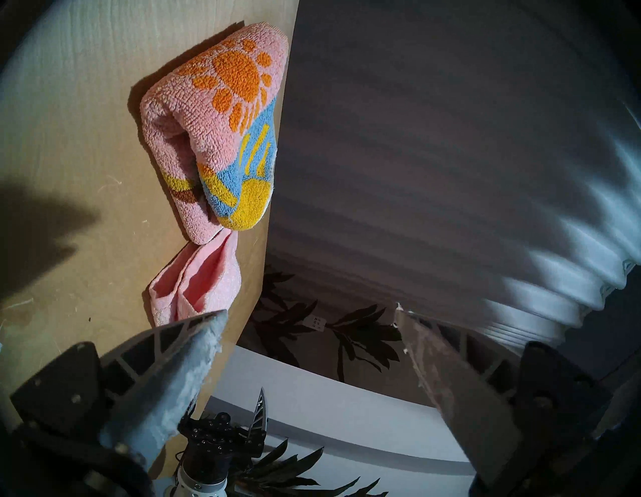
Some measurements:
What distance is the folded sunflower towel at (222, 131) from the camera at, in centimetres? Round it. 16 cm from the camera.
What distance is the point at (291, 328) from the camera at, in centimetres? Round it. 138 cm from the camera.
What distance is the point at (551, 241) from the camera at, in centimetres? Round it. 101 cm from the camera.
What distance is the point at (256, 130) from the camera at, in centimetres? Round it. 24 cm from the camera.
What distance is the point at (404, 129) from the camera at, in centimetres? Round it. 87 cm from the camera.
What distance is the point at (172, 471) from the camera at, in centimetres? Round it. 45 cm from the camera.
